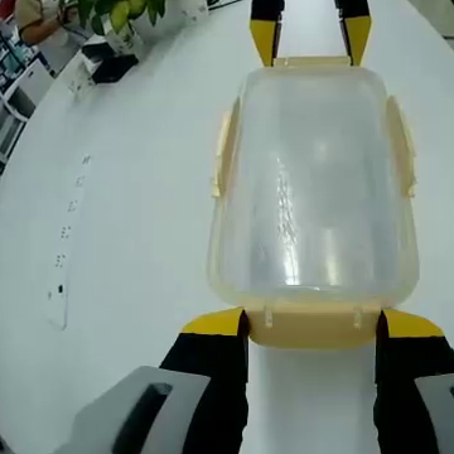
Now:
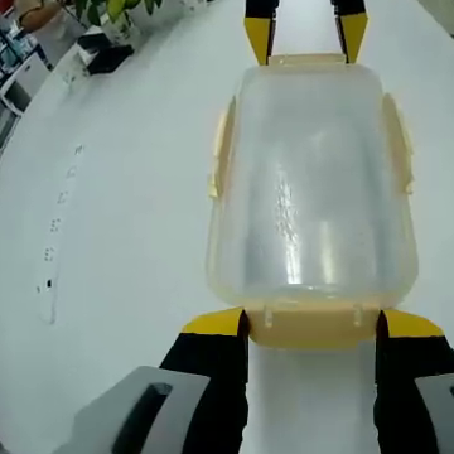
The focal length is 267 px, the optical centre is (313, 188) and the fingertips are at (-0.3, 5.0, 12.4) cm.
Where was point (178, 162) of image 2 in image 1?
[185, 171]
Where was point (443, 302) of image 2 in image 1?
[443, 303]
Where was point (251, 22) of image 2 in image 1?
[257, 24]
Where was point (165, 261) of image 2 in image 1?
[171, 268]
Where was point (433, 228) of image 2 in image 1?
[432, 233]
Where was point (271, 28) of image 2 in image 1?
[276, 31]
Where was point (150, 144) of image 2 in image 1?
[158, 154]
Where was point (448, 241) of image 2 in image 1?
[446, 245]
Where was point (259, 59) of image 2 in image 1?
[264, 61]
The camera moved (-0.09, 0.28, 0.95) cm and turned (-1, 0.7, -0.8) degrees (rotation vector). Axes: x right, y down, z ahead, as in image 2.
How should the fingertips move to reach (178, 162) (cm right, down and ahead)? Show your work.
In image 1: (185, 171)
Lens distortion: too large to triangulate
Estimated depth ≈ 25.8 cm
Right of the camera ≈ -14.4 cm
Down from the camera ≈ -2.8 cm
Offset = (right, down, depth) - fingertips = (-14.4, -2.8, 25.8) - (-0.3, 5.0, 12.4) = (-14.1, -7.8, 13.4) cm
Is that point where the fingertips would close? no
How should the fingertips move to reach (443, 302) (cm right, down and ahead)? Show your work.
In image 1: (443, 303)
Lens distortion: too large to triangulate
Estimated depth ≈ 17.6 cm
Right of the camera ≈ 10.1 cm
Down from the camera ≈ 8.8 cm
Offset = (right, down, depth) - fingertips = (10.1, 8.8, 17.6) - (-0.3, 5.0, 12.4) = (10.4, 3.8, 5.2) cm
Is that point where the fingertips would close? no
